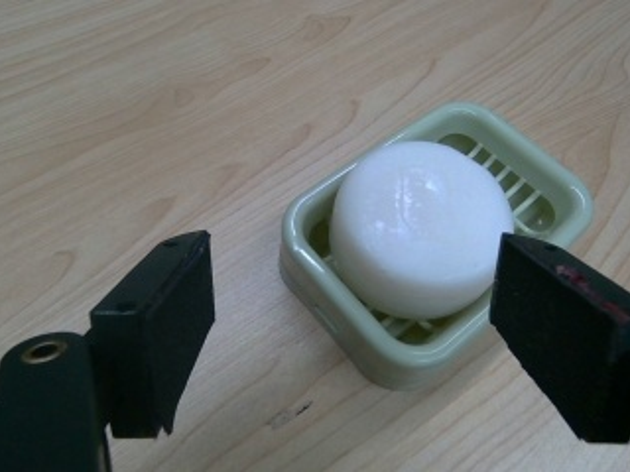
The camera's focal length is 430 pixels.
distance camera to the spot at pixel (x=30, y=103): 0.230 m
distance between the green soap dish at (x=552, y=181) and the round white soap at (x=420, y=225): 0.085 m
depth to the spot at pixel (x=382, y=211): 0.149 m
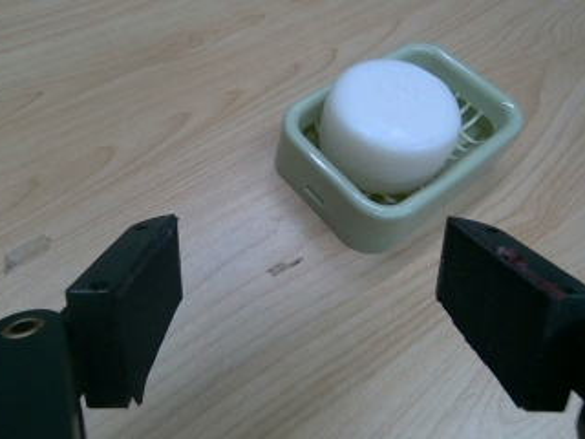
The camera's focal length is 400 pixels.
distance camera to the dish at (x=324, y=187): 0.195 m
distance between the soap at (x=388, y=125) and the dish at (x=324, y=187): 0.041 m
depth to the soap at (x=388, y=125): 0.181 m
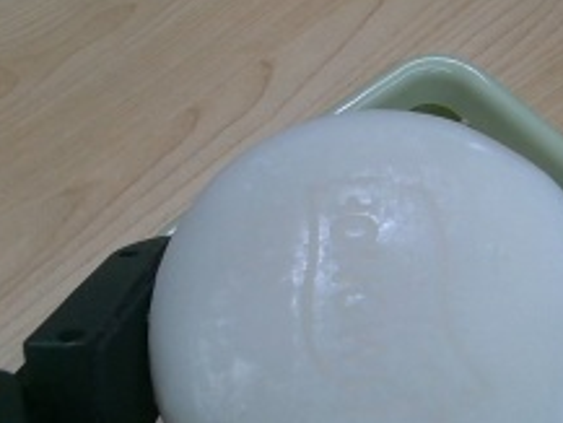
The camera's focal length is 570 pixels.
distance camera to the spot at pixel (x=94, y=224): 0.185 m
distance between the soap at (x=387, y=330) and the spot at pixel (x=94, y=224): 0.139 m
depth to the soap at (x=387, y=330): 0.068 m
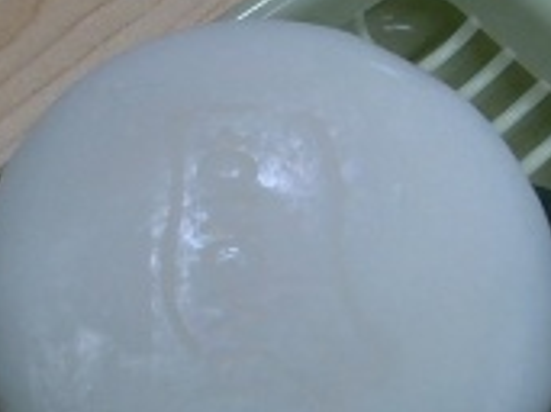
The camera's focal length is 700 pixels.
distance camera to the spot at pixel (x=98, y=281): 0.069 m
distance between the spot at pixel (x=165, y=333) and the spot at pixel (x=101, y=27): 0.102 m
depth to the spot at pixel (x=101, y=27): 0.151 m
